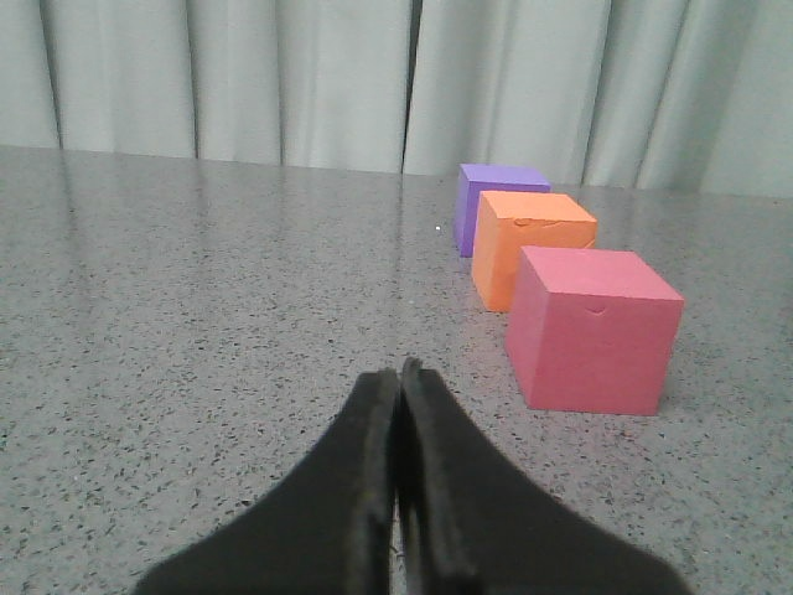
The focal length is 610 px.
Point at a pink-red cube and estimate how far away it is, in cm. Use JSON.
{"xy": [596, 315], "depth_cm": 26.7}
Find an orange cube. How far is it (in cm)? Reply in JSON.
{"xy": [513, 220], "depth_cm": 35.8}
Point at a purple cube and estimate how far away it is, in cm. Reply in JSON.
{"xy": [477, 176], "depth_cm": 45.8}
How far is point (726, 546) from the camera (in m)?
0.22
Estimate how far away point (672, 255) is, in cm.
50.6
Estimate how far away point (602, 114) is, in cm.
67.8
